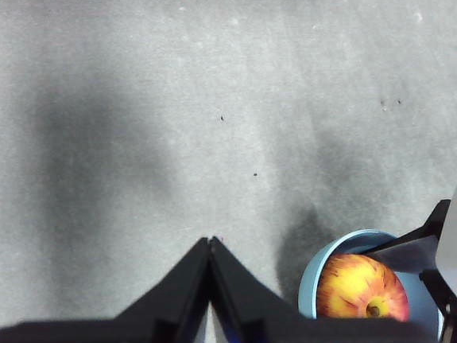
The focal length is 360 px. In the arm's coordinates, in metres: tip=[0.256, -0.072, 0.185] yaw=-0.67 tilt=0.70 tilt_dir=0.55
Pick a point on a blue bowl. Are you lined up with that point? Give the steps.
Blue bowl: pixel (424, 312)
Spot straight below the gripper: (148, 275)
Error right in the picture ≈ 0.219 m
Error up in the picture ≈ -0.030 m
Picture right, in the arm's axes = (cos(yaw), sin(yaw)) = (cos(-0.67), sin(-0.67)) = (0.784, -0.621)
Picture up, in the arm's axes = (-sin(yaw), cos(yaw)) = (0.621, 0.784)
Move = error right × picture right + error up × picture up = 0.219 × (0.784, -0.621) + (-0.030) × (0.621, 0.784) = (0.153, -0.160) m
Goal = tip + move = (0.256, -0.072) + (0.153, -0.160) = (0.409, -0.232) m
Distance to move = √(0.153² + (-0.160)²) = 0.221 m
Lined up (within 0.02 m)? 0.221 ≥ 0.02, so no
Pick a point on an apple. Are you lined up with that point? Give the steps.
Apple: pixel (357, 286)
Spot straight below the gripper: (148, 275)
Error right in the picture ≈ 0.146 m
Error up in the picture ≈ -0.009 m
Picture right, in the arm's axes = (cos(yaw), sin(yaw)) = (cos(-0.67), sin(-0.67)) = (0.784, -0.621)
Picture up, in the arm's axes = (-sin(yaw), cos(yaw)) = (0.621, 0.784)
Move = error right × picture right + error up × picture up = 0.146 × (0.784, -0.621) + (-0.009) × (0.621, 0.784) = (0.109, -0.098) m
Goal = tip + move = (0.256, -0.072) + (0.109, -0.098) = (0.365, -0.170) m
Distance to move = √(0.109² + (-0.098)²) = 0.147 m
Lined up (within 0.02 m)? 0.147 ≥ 0.02, so no
